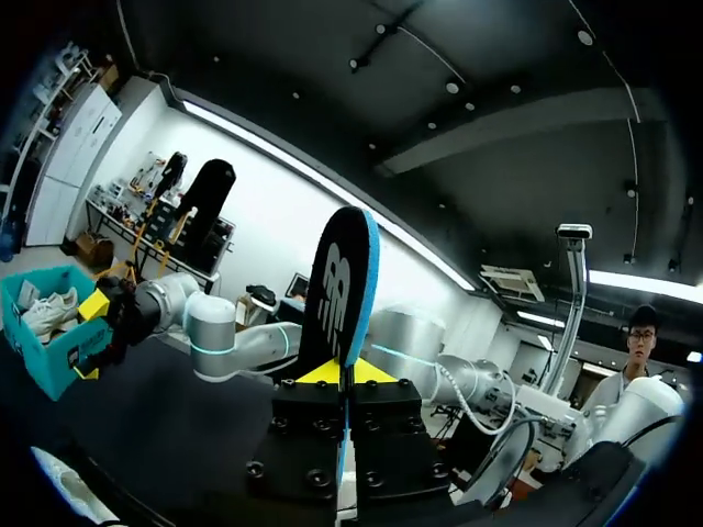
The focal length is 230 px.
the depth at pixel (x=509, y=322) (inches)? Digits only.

188.1

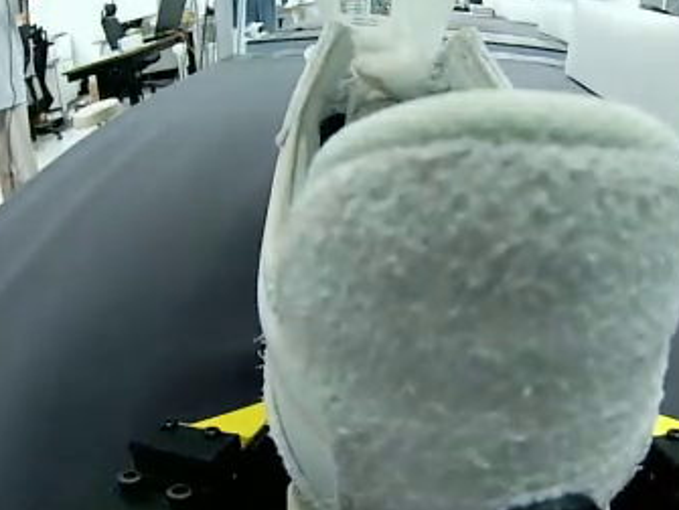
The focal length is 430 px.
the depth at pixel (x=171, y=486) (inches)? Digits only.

2.7

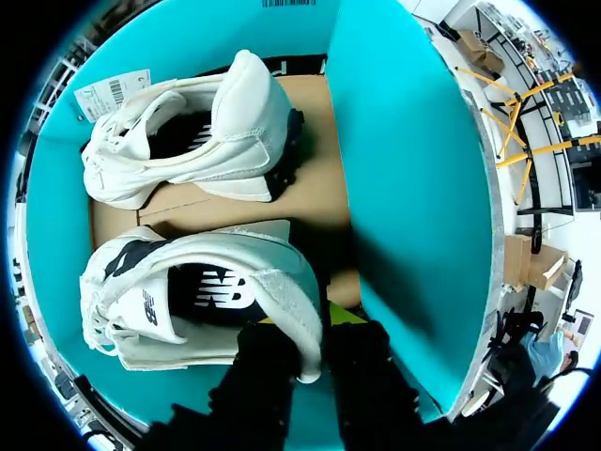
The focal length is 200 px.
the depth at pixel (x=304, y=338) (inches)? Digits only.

2.9

